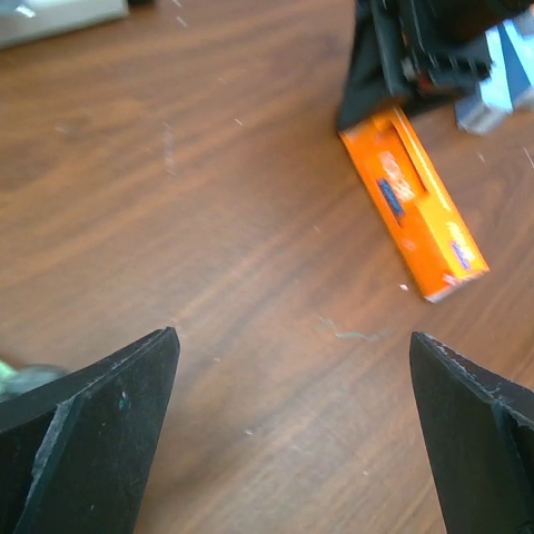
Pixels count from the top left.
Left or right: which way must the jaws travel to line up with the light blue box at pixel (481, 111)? Right.
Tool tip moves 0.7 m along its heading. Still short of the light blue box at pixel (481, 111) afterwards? No.
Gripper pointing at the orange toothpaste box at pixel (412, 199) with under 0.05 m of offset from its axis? No.
